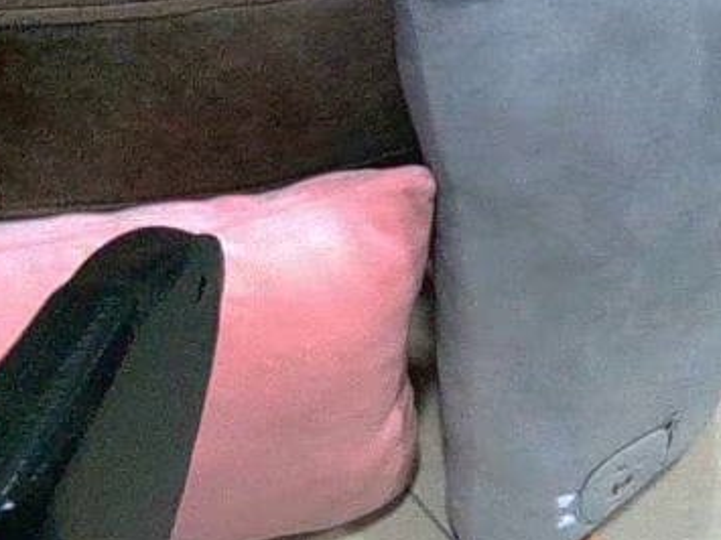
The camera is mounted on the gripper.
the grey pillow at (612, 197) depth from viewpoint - 15 in
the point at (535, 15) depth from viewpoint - 13 in
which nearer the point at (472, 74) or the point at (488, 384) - the point at (472, 74)
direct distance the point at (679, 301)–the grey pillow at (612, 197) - 4 in
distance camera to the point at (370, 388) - 17 in
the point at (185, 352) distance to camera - 4 in
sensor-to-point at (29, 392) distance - 3 in
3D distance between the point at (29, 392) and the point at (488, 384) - 16 in
